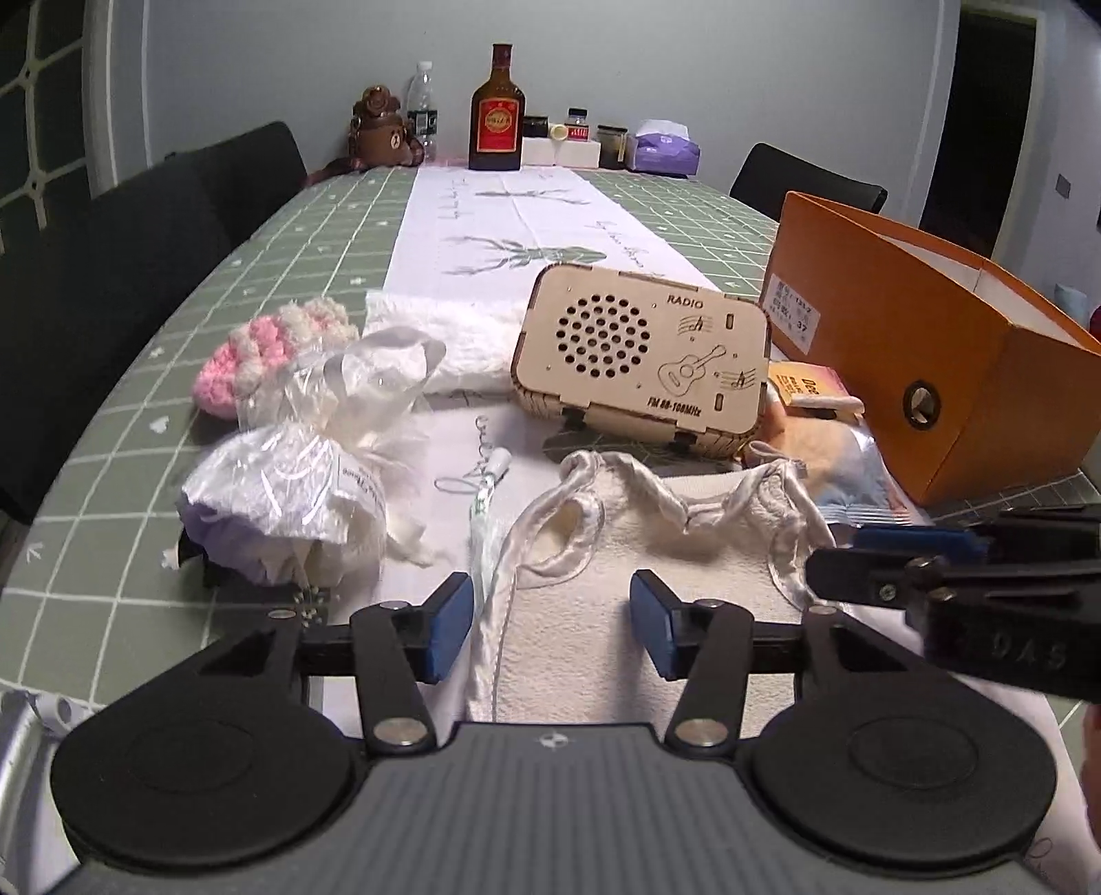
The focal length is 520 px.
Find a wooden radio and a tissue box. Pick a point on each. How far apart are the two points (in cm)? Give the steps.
Wooden radio: pixel (640, 359), depth ≈ 22.2 cm
Tissue box: pixel (665, 145), depth ≈ 93.5 cm
Difference across the image ≈ 65.9 cm
Depth difference = 93.5 - 22.2 = 71.3 cm
Straight-line distance = sqrt(difference across the image^2 + depth difference^2) = sqrt(65.9^2 + 71.3^2) = 97.1 cm
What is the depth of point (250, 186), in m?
0.541
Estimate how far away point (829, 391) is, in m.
0.250
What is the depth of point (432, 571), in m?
0.184
